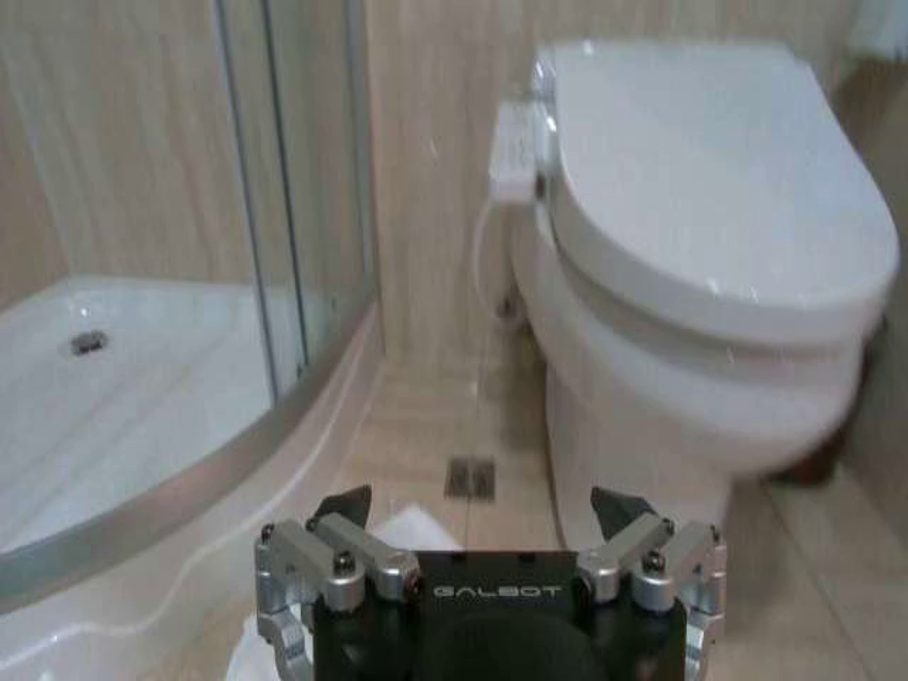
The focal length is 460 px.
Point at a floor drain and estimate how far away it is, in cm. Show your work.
Location: (470, 478)
Edges: (446, 479), (495, 479)
Apparent size = 495 - 446 = 49 px
Physical size ≈ 9.8 cm
Distance = focal length × physical size / apparent size = 460 × 9.8 / 49 = 92.0 cm
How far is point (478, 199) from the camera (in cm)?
98.2
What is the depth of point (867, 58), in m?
0.74
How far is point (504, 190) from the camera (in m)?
0.62
